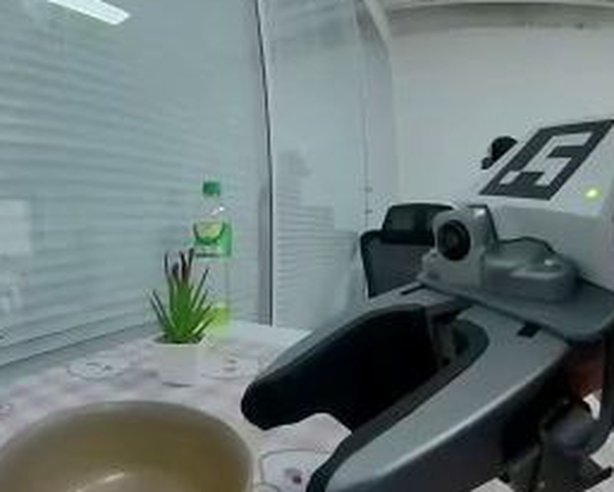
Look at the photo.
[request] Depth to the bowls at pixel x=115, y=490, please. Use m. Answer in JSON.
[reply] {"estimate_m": 0.138}
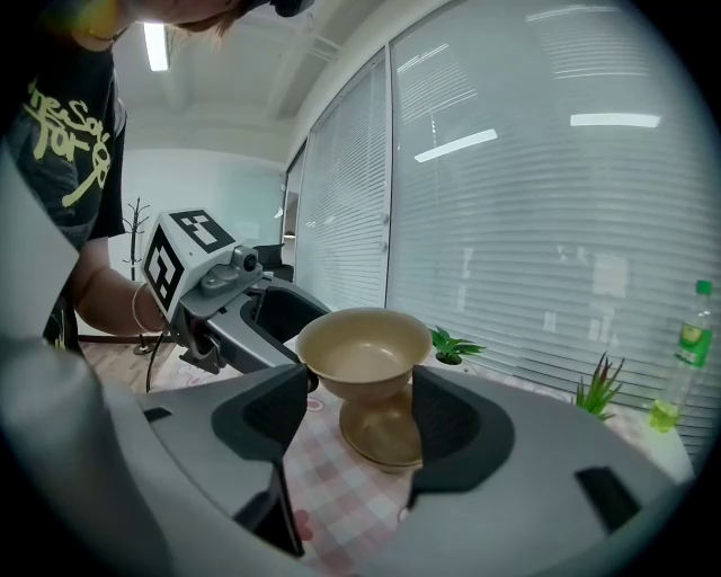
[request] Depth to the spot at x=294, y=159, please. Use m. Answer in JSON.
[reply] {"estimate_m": 1.722}
